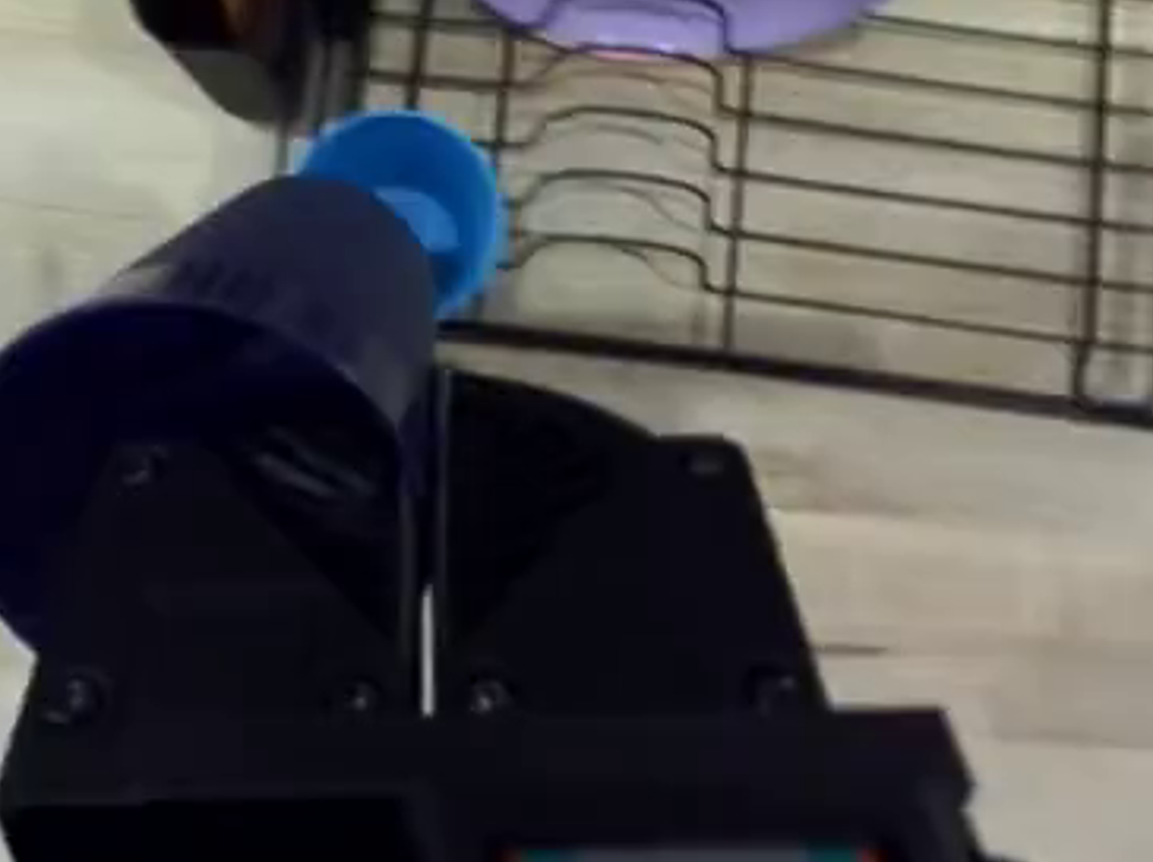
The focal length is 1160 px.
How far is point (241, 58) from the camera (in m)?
0.399
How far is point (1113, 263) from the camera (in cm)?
52.4
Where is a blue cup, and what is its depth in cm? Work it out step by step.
Location: (399, 153)
Edges: (349, 118), (495, 271)
Apparent span = √((495 − 349)² + (271 − 118)²) = 211 px
Physical span ≈ 7.4 cm
Depth = focal length × physical span / apparent span = 1160 × 7.4 / 211 = 40.7 cm
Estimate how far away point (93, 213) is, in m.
0.517
